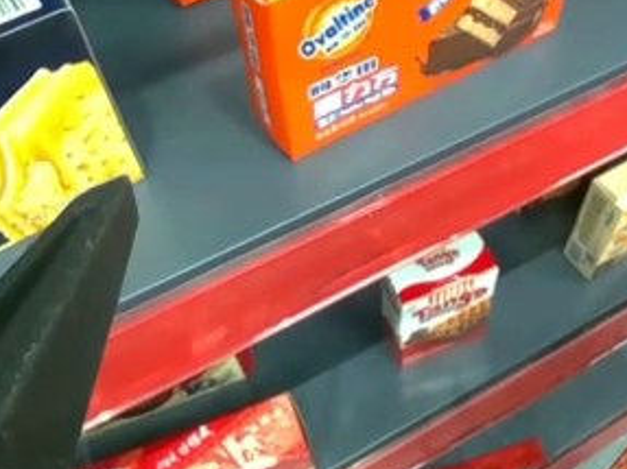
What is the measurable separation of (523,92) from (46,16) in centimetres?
23.4

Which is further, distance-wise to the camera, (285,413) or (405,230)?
(285,413)

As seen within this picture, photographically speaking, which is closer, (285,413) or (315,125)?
(315,125)

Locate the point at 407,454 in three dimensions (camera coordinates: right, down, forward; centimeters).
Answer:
(9.7, 22.6, 72.8)

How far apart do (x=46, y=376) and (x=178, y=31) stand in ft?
1.186

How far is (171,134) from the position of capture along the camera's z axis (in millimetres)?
375

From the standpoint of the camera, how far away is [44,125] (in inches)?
11.89

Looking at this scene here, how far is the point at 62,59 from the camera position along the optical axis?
285 millimetres

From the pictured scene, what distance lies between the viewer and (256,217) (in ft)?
1.116

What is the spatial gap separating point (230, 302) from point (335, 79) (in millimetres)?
113

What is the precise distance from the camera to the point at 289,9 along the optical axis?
28.6cm

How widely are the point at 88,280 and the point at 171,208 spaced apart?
250mm

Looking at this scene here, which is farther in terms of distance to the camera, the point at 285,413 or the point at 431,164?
the point at 285,413

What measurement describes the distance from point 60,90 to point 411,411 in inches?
20.77

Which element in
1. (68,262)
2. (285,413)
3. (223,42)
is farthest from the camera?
(285,413)

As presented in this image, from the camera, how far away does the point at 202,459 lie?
1.902ft

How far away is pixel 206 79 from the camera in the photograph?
0.396 meters

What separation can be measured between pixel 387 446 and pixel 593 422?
554mm

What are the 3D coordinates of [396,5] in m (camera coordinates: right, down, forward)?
(0.037, -0.103, 0.316)

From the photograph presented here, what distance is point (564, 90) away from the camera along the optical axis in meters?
0.372

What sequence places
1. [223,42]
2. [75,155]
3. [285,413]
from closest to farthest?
[75,155] → [223,42] → [285,413]

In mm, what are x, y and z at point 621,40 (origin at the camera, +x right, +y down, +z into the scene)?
(174, -110, 389)

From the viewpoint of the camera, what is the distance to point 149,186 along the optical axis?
0.356 metres
